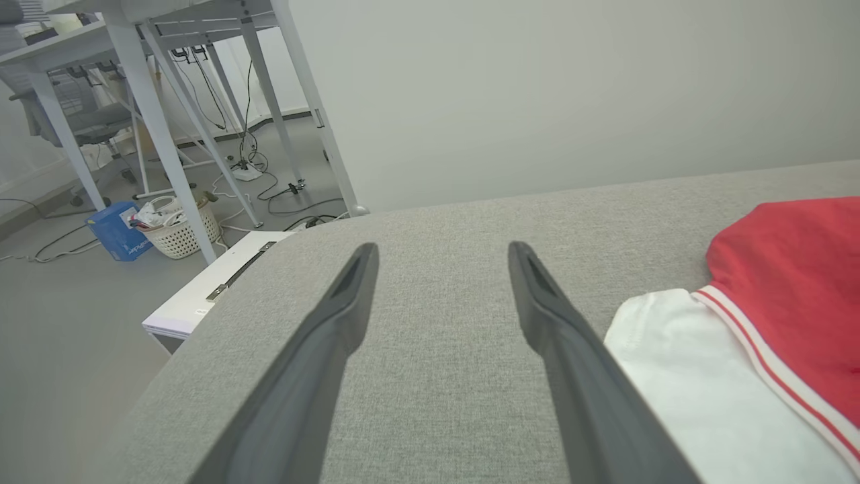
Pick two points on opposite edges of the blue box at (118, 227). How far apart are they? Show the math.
Physical size ~ 22.0 cm
Opposite edges: (107, 207), (136, 258)
Size in the image = sqrt((136 - 107)**2 + (258 - 207)**2) = 59 px
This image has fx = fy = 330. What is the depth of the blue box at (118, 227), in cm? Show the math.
Distance from the camera = focal length * physical size / size in the image = 330 * 22.0 / 59 = 123.1 cm
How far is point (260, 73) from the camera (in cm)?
128.9
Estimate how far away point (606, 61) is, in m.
0.492
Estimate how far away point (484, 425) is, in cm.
18.5
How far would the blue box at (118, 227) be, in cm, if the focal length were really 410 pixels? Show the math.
Distance from the camera = focal length * physical size / size in the image = 410 * 22.0 / 59 = 152.9 cm
